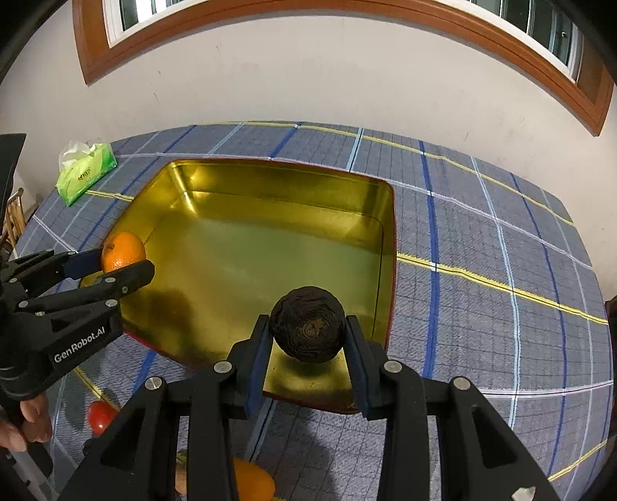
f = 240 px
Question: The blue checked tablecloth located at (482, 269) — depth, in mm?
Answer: 197

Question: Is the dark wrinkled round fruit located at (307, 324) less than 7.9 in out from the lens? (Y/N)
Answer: Y

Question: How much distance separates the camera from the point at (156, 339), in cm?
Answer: 16.0

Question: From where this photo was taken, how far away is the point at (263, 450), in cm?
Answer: 12.0

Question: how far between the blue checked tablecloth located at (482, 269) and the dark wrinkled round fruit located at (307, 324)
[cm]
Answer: 20.2

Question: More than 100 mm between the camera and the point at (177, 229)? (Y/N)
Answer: Y

